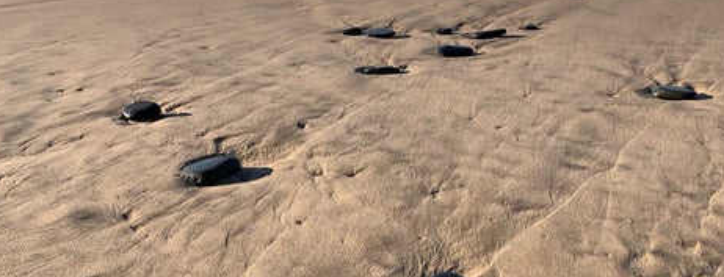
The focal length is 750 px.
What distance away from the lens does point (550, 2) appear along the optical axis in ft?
24.3

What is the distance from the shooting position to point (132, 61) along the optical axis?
527cm

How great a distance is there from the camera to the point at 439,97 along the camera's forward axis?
169 inches

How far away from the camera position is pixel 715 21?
20.5ft

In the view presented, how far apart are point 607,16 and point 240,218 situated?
4.66m

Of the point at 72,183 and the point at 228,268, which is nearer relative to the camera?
the point at 228,268

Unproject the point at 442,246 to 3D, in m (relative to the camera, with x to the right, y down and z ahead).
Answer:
(0.30, 0.40, 2.76)

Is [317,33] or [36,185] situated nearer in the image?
[36,185]

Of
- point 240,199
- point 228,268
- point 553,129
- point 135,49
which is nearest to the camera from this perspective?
point 228,268

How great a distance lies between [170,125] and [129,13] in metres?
3.50

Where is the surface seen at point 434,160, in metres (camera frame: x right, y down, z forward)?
(0.34, 0.10, 3.46)

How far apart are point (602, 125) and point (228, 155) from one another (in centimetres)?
189

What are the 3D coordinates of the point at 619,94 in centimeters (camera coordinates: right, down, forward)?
(151, -26, 431)

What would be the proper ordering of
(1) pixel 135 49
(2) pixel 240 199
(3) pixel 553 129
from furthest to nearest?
(1) pixel 135 49 > (3) pixel 553 129 > (2) pixel 240 199

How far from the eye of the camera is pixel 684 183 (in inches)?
124

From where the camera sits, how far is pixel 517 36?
5842 millimetres

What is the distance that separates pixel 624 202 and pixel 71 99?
3.13 meters

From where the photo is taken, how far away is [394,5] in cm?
736

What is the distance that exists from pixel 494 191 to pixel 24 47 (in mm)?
4117

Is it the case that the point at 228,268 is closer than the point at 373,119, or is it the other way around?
the point at 228,268

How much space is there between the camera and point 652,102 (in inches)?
163

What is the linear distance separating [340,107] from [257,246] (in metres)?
1.52

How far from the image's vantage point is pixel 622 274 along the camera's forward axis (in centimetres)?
254
